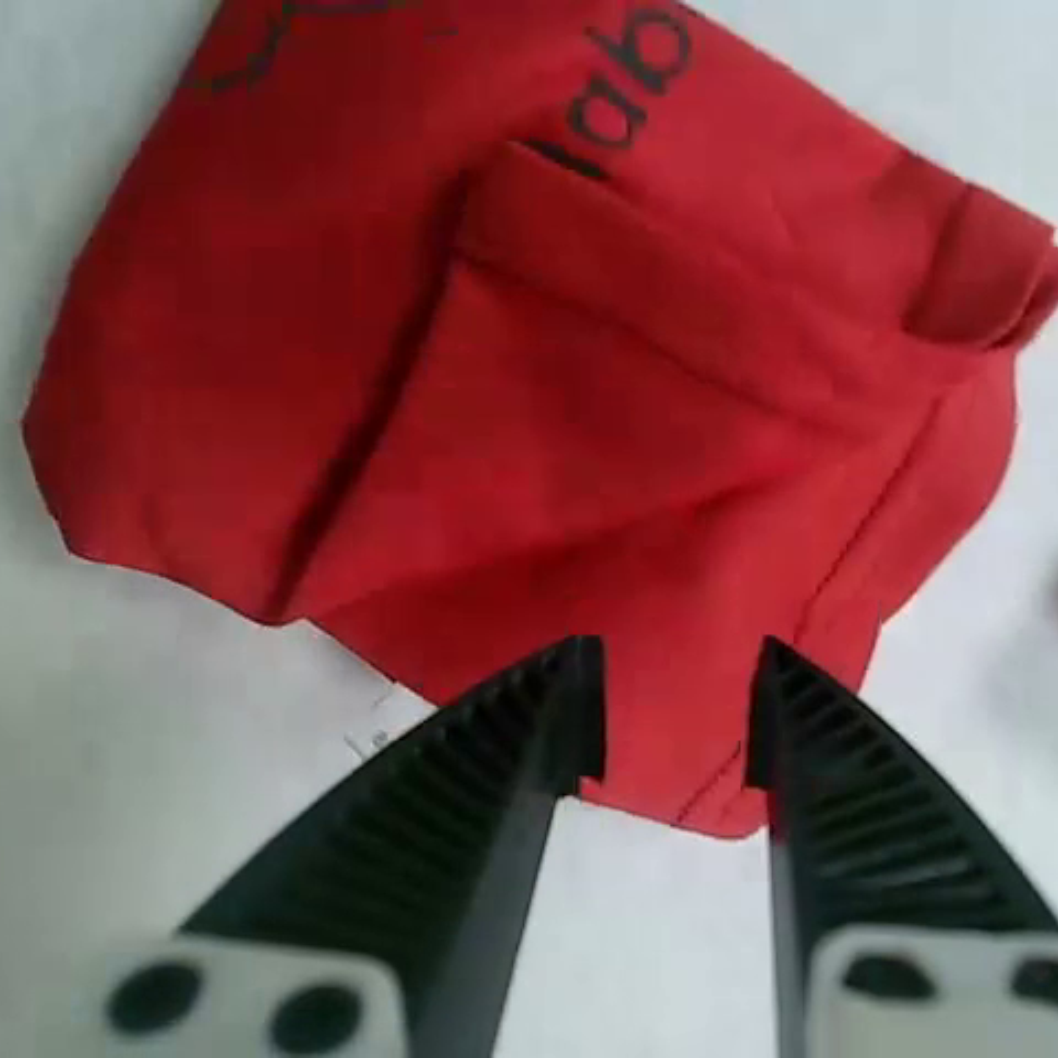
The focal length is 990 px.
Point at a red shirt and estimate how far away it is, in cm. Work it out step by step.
Position in the image: (525, 400)
Endpoints: (133, 161), (948, 553)
Size in the image = √((948 - 133)² + (553 - 161)²) = 904 px
Physical size ≈ 17.3 cm
Depth = focal length × physical size / size in the image = 990 × 17.3 / 904 = 18.9 cm
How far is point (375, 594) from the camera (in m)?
0.188
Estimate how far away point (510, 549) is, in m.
0.186
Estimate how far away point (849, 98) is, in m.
0.214
